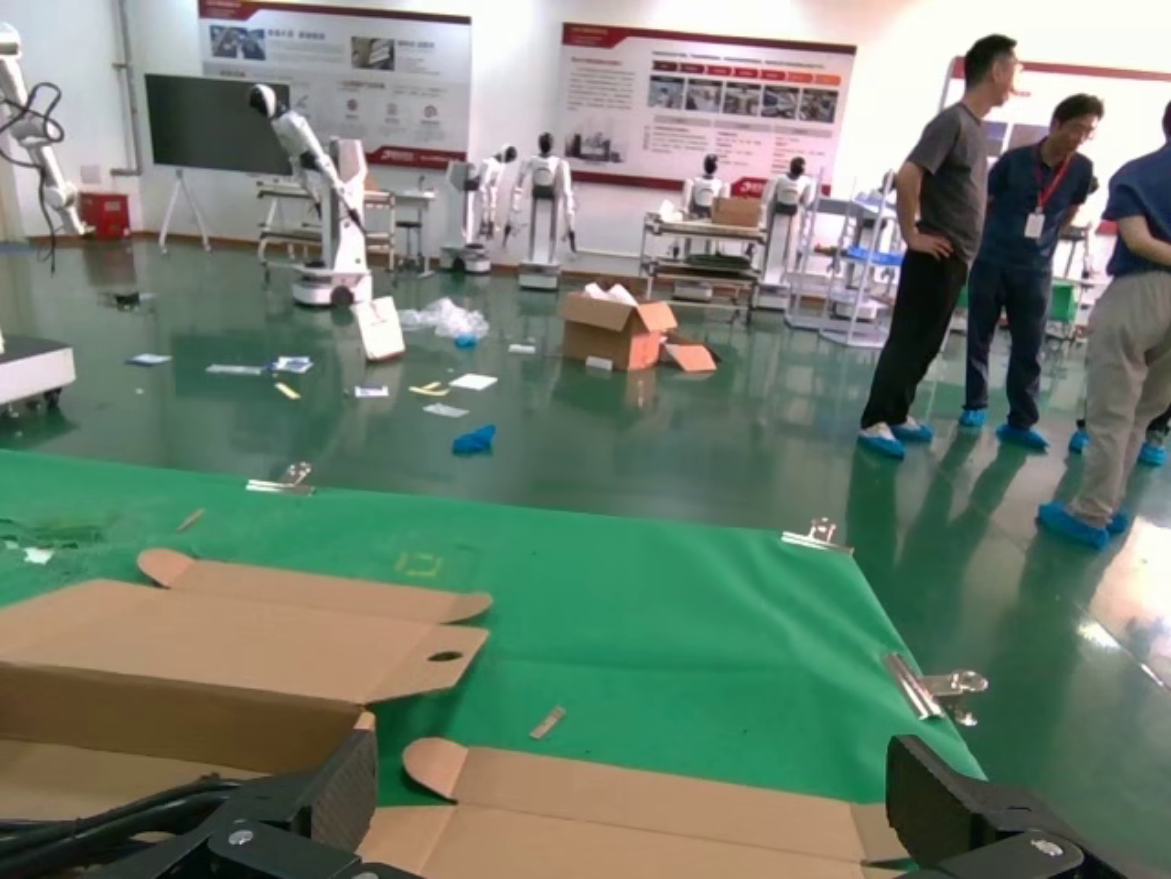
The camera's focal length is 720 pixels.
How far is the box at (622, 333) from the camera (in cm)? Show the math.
Actual size ≈ 58.9 cm
Endpoints: (566, 327), (660, 338)
Size in the image = √((660 - 566)² + (338 - 327)²) = 95 px
Distance = focal length · actual size / size in the image = 720 · 58.9 / 95 = 446.4 cm
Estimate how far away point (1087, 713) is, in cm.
172.9
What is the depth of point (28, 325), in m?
4.109
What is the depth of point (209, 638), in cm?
49.2
